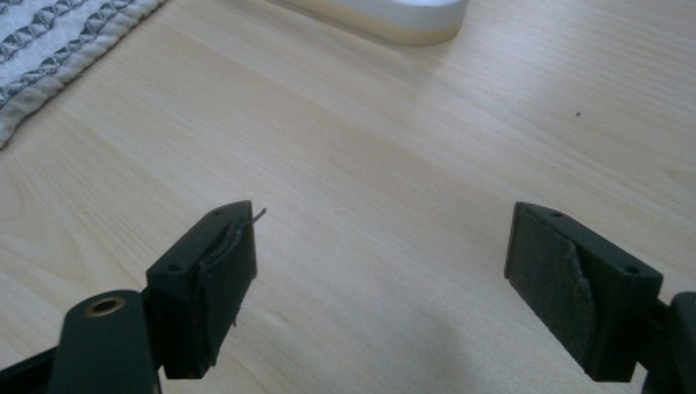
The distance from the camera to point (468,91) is 0.190m.
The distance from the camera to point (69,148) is 0.170m.
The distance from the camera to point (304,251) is 0.142m.
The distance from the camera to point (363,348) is 0.124m.
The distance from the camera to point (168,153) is 0.168m.
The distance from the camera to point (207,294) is 0.067m.
